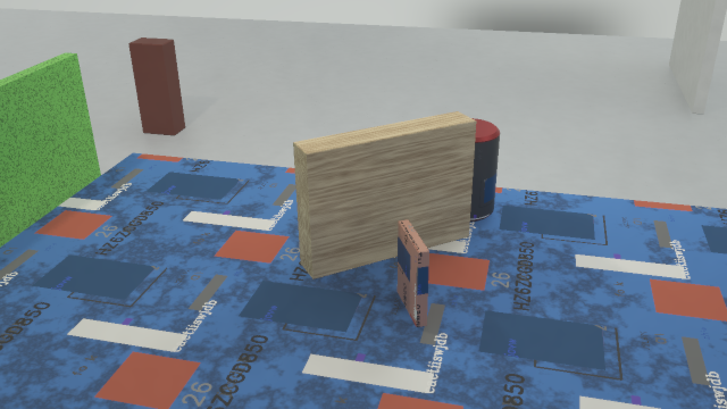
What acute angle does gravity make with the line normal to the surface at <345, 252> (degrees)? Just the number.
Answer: 90
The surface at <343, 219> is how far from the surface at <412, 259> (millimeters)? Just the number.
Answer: 110
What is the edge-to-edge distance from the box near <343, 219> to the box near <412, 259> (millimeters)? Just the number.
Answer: 62
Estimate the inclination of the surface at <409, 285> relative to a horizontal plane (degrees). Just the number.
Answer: 90
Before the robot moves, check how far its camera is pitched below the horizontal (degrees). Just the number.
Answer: 27
